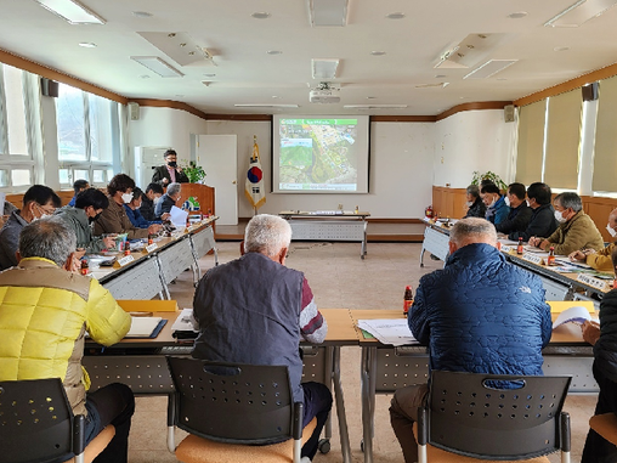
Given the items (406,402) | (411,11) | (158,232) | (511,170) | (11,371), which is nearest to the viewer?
(11,371)

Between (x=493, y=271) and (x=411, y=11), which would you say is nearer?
(x=493, y=271)

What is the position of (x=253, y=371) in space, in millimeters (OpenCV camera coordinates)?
(-182, 460, 1682)

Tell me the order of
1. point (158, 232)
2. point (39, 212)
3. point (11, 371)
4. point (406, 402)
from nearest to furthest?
point (11, 371), point (406, 402), point (39, 212), point (158, 232)

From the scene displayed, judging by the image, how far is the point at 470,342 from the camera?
71.2 inches

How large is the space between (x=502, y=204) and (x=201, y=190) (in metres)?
6.12

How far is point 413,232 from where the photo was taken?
12.5 m

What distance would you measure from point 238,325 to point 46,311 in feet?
2.08

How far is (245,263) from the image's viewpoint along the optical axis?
1907 millimetres

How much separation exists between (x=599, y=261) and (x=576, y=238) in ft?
2.09

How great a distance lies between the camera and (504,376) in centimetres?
157

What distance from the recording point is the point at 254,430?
1.76 meters

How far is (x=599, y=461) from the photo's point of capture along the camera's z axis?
7.27 feet

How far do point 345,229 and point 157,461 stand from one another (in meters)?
7.34

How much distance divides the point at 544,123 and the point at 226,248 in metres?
6.27

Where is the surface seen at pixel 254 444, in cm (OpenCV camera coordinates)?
(-19, 74, 177)

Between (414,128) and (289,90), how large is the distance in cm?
500

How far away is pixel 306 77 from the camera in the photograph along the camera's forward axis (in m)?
8.00

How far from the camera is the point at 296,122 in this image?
42.3 feet

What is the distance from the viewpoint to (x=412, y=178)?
13425 mm

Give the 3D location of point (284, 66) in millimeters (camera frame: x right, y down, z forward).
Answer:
(-328, -2305, 7157)

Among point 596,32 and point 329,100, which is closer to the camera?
point 596,32
